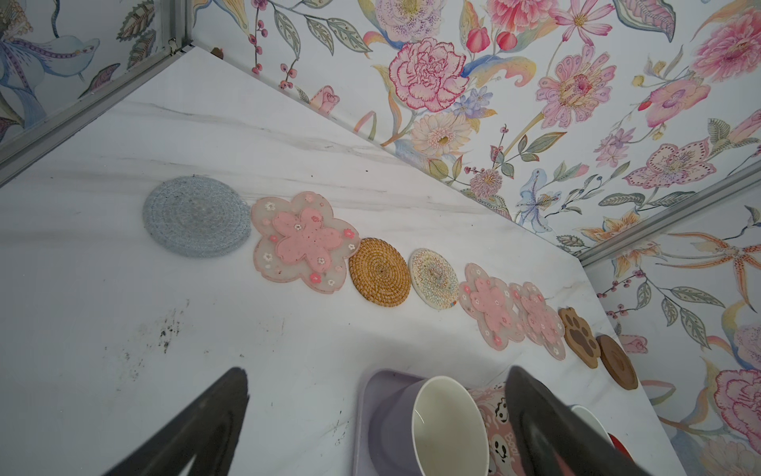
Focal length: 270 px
### would the brown disc coaster seen at (x=379, y=271) be more than 20 cm across
True or false?
False

### Which of the two, the brown paw coaster seen at (x=580, y=338) or the grey coaster seen at (x=196, y=215), is further from the camera?
The brown paw coaster

### Please report the distance between the lens and the brown disc coaster seen at (x=379, y=271).
40.4 cm

